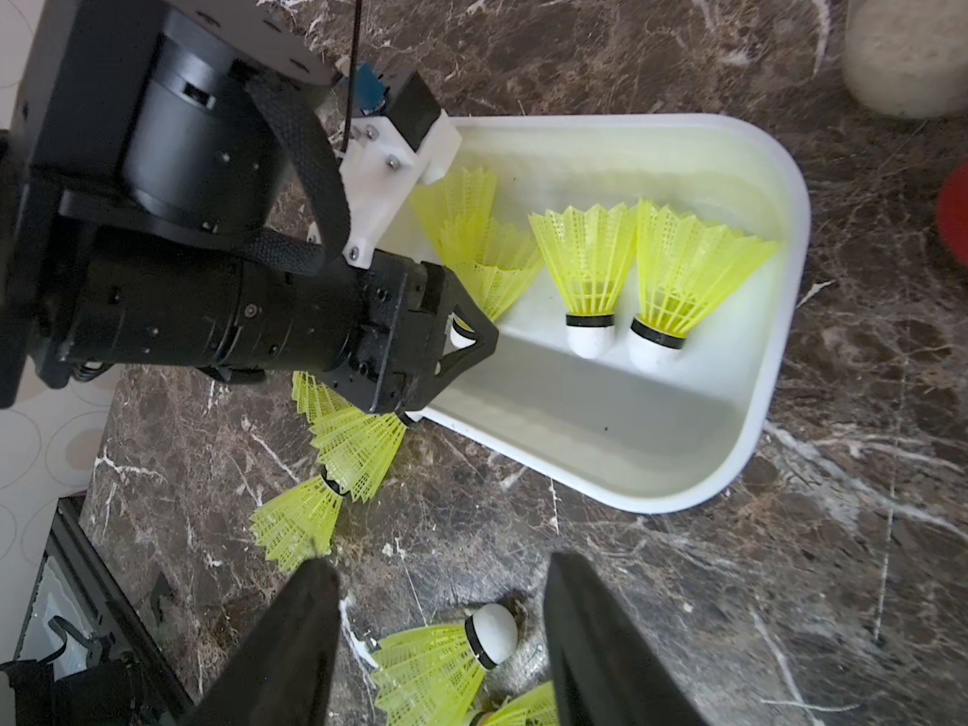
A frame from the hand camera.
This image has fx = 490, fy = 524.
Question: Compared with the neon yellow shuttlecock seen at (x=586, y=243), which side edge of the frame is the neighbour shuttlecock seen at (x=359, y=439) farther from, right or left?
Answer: right

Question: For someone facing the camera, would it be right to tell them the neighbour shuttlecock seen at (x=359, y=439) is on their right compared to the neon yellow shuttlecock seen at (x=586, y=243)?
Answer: yes

